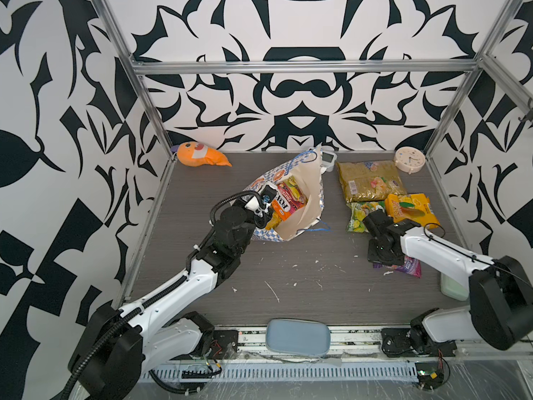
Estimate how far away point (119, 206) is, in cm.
91.6
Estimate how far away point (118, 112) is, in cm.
90.4
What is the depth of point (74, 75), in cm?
71.8
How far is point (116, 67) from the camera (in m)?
0.902
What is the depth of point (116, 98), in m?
0.891
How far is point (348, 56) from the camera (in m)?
0.949
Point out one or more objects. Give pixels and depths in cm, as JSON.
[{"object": "orange plush toy", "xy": [189, 154], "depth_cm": 111.8}, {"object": "beige alarm clock", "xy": [409, 159], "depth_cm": 117.6}]
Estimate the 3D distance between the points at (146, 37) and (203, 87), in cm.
23.1
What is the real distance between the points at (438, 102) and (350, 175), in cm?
45.6
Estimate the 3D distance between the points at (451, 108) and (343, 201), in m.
0.574
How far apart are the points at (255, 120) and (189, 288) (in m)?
0.790
